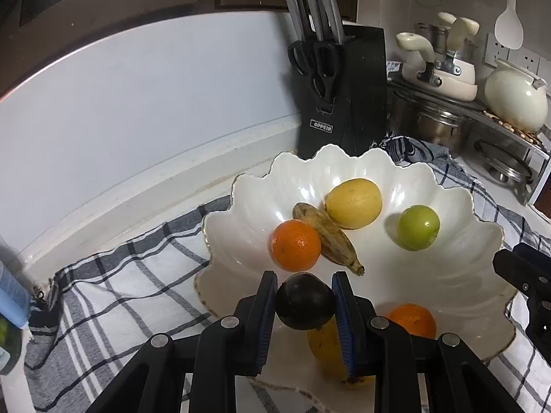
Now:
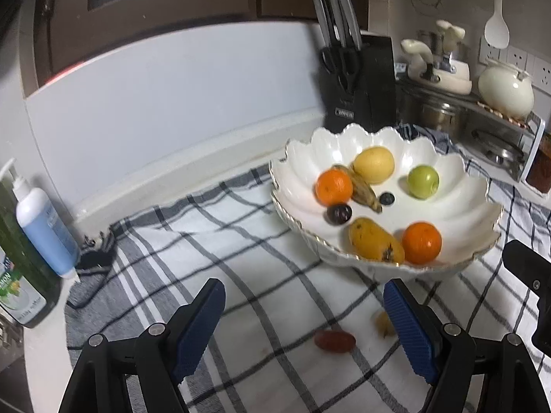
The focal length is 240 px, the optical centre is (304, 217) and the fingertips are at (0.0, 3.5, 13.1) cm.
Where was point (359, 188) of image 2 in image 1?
[332, 243]
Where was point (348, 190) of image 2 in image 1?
[313, 251]
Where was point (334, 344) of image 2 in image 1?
out of view
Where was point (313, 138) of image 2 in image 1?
[273, 171]
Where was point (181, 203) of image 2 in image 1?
[120, 252]
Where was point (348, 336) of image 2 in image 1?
out of view
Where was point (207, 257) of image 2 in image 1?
[143, 332]
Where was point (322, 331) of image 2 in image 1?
out of view
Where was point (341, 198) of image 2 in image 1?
[303, 264]
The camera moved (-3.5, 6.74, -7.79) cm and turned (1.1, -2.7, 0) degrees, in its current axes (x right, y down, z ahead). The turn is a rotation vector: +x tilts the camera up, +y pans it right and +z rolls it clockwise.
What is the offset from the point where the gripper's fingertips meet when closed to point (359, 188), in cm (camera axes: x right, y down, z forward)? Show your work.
In image 1: (332, 243)
Lens distortion: small
Corrected for the turn = (332, 243) rotated by (-1.1, 2.7, 0) degrees = (344, 248)
Disparity in y = 248 - 188 = 60 px
Pixels from centre = 248 - 217 = 31 px
Depth = (focal length * move down - pixels from centre * move ahead) / disparity = (240 * 6.74 - 31 * (-7.79)) / 60 = (1617.6 - (-241.49)) / 60 = 1859.09 / 60 = 31.0 cm
Right of the camera: about 7.3 cm
Down from the camera: about -3.9 cm
From the fingertips = (right, down, depth) - fingertips = (7.3, -3.9, 31.0) - (0.0, 3.5, 13.1) = (7.3, -7.4, 17.9) cm
Would closing now pinch that exact spot? no
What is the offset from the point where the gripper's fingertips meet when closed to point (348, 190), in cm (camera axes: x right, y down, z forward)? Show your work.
In image 1: (313, 251)
Lens distortion: small
Corrected for the turn = (313, 251) rotated by (-1.1, 2.7, 0) degrees = (324, 256)
Disparity in y = 256 - 190 = 66 px
Pixels from centre = 256 - 217 = 39 px
Depth = (focal length * move down - pixels from centre * move ahead) / disparity = (240 * 6.74 - 39 * (-7.79)) / 66 = (1617.6 - (-303.81)) / 66 = 1921.41 / 66 = 29.1 cm
Right of the camera = (x - centre x) * depth / focal length = (348 - 304) * 29.1 / 240 = 5.3 cm
Down from the camera = (y - centre y) * depth / focal length = (190 - 217) * 29.1 / 240 = -3.3 cm
From the fingertips = (right, down, depth) - fingertips = (5.3, -3.3, 29.1) - (0.0, 3.5, 13.1) = (5.3, -6.8, 16.0) cm
Would closing now pinch that exact spot? no
